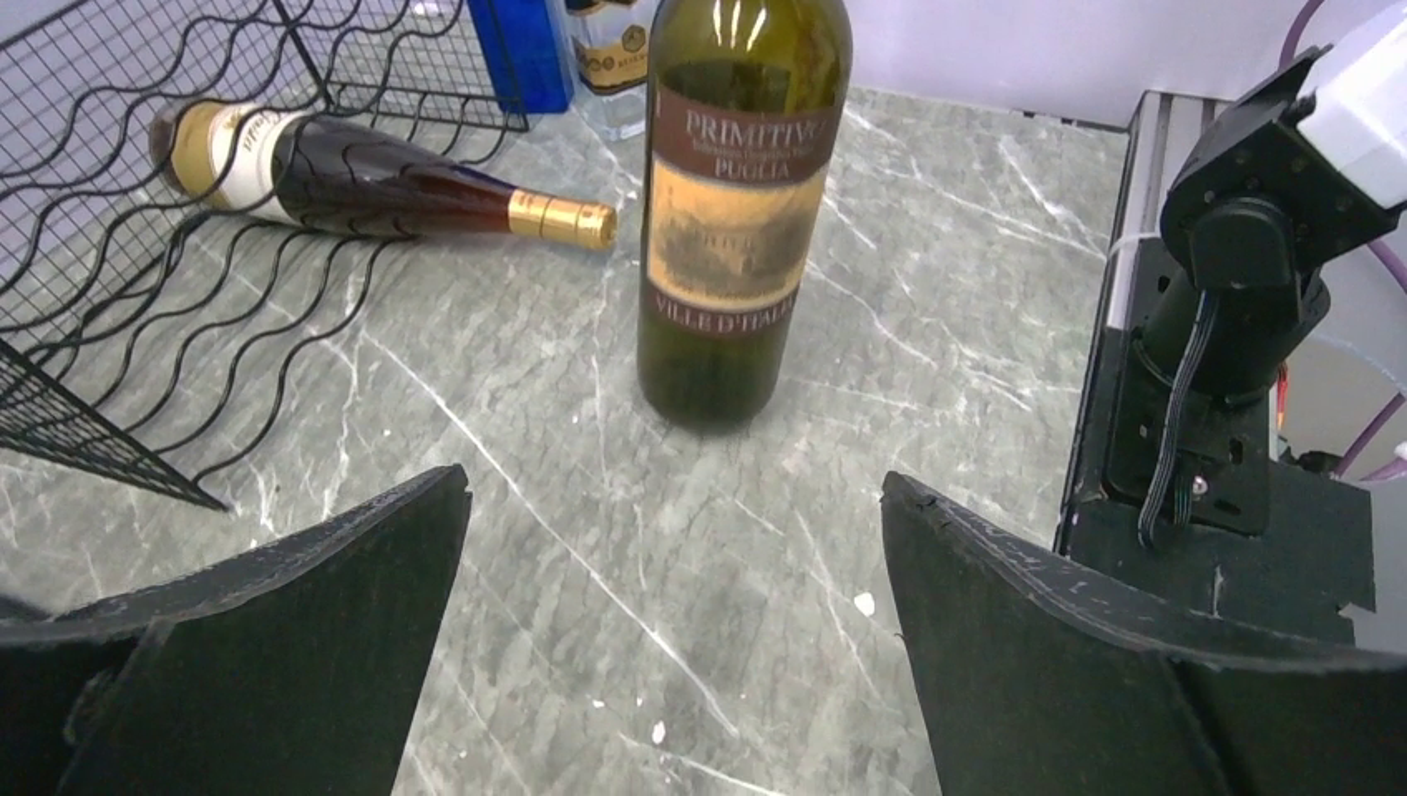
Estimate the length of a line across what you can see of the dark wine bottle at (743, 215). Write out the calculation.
Physical size ~ 6.7 cm
Edges: (646, 211), (815, 218)
Apparent size = sqrt((815 - 646)**2 + (218 - 211)**2) = 169 px
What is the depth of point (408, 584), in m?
0.120
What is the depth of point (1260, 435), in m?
0.353
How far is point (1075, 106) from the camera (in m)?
0.590
